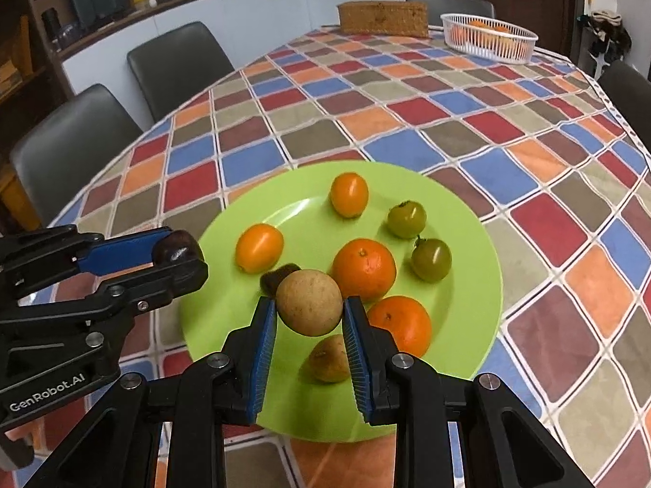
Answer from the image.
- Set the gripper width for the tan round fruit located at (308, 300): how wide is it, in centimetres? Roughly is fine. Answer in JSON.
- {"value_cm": 3}
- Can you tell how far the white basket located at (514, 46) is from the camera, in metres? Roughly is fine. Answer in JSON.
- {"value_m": 0.48}
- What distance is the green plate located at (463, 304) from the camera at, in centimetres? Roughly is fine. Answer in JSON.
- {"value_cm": 16}
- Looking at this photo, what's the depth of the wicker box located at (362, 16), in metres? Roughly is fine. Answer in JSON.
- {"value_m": 0.68}
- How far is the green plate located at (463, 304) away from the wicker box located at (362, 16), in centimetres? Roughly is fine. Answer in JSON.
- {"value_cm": 82}
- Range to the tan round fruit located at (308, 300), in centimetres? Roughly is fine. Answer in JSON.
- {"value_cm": 11}
